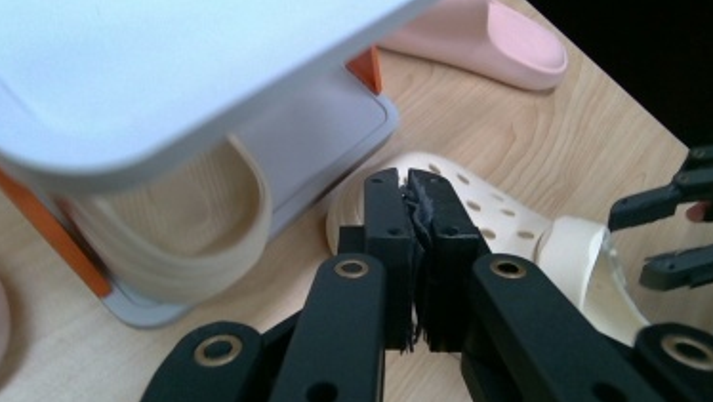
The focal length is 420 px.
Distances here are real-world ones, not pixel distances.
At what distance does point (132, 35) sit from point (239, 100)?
31 millimetres

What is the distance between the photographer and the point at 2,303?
191mm

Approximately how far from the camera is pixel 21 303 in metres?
0.210

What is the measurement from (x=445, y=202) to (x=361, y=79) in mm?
265

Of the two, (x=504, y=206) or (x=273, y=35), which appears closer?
(x=273, y=35)

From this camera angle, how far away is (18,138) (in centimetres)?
7.9

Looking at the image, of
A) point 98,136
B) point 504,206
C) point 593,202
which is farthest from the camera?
point 593,202

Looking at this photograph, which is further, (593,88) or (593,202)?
(593,88)

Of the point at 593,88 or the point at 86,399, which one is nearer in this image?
the point at 86,399

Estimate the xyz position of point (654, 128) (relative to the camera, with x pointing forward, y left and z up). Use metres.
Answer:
(0.472, -0.347, 0.084)

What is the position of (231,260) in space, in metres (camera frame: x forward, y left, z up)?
(0.195, 0.059, -0.028)

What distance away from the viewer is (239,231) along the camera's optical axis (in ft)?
0.674

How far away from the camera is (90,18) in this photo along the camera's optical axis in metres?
0.099

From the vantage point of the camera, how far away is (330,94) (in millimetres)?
322

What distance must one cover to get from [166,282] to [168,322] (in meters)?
0.044

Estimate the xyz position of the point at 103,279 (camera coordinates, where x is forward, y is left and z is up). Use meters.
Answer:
(0.208, 0.127, -0.039)

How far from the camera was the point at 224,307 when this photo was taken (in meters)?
0.239

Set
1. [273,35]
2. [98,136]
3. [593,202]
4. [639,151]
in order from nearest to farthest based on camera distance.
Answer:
[98,136]
[273,35]
[593,202]
[639,151]

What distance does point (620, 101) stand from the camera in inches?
18.68

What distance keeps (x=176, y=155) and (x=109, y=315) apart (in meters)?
0.170

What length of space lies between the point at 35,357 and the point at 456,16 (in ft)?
1.216

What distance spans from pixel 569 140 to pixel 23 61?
430 millimetres

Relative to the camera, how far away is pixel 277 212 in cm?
26.6
